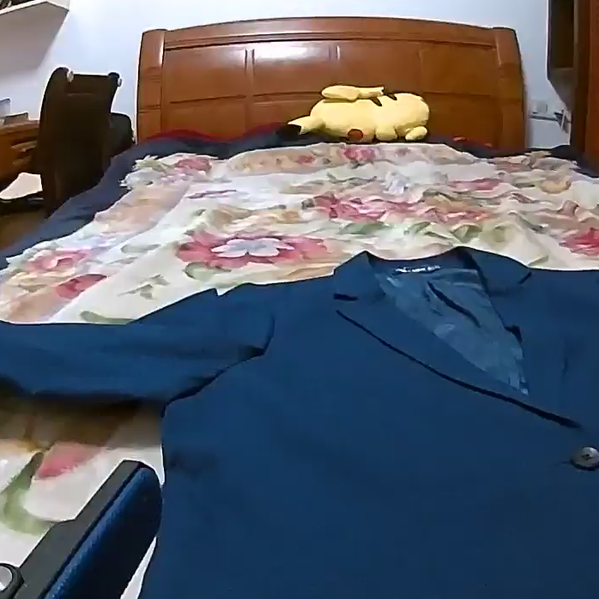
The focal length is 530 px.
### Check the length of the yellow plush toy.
0.36 m

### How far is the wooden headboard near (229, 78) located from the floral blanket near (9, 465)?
1.63 m

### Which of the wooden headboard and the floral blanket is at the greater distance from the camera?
the wooden headboard

